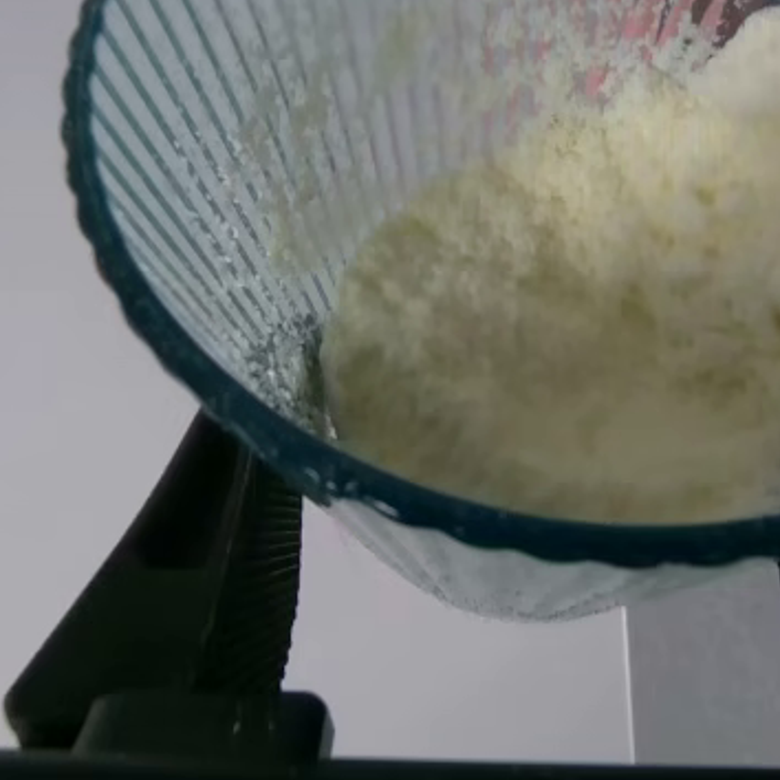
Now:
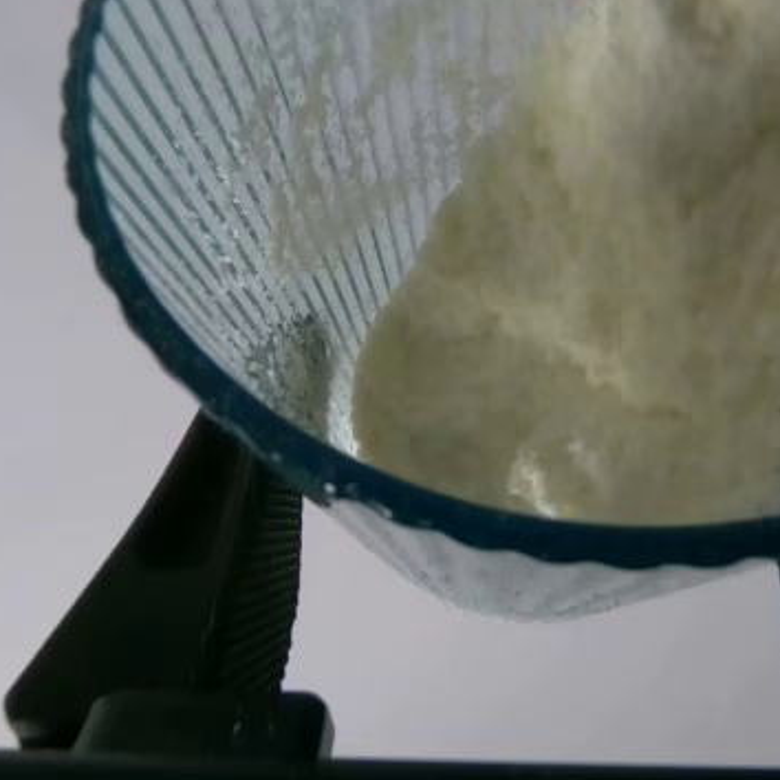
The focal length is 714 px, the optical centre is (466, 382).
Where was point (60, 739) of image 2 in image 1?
on the gripper
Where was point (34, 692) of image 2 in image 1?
on the gripper
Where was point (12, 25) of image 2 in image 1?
out of view
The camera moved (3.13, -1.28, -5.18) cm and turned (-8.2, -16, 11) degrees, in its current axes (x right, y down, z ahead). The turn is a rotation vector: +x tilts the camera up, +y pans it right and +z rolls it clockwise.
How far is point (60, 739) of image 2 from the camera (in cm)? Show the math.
Match in image 1: it moves with the camera, so can't triangulate
Depth by eye ≈ 6.8 cm
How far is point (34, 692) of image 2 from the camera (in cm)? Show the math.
Match in image 1: it moves with the camera, so can't triangulate
Depth by eye ≈ 7.0 cm
